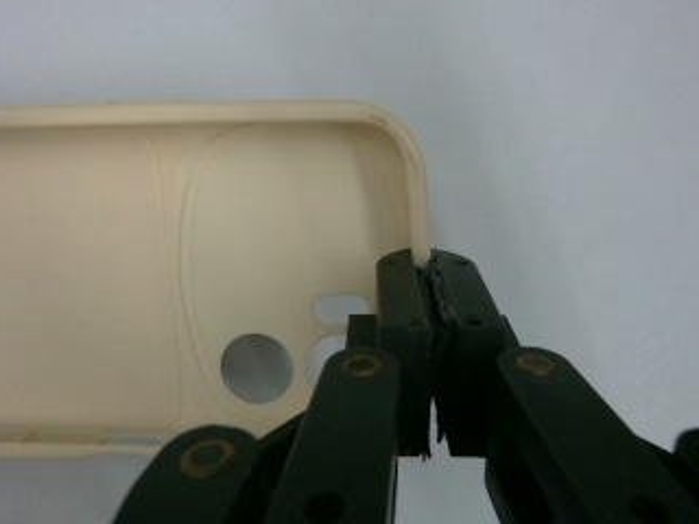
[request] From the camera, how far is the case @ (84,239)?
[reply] 12 centimetres or so.
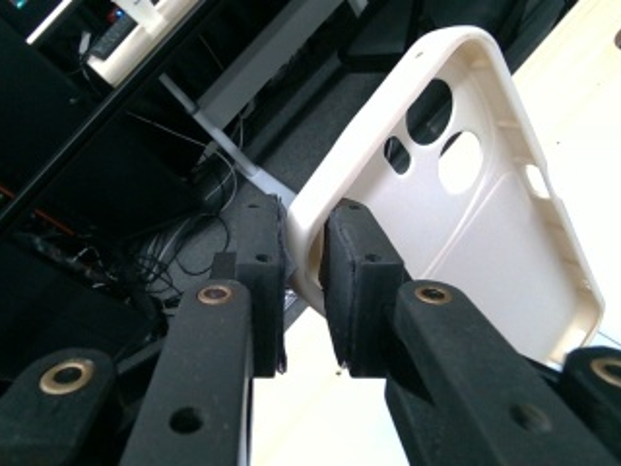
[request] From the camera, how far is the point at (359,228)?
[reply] 9 centimetres or so.
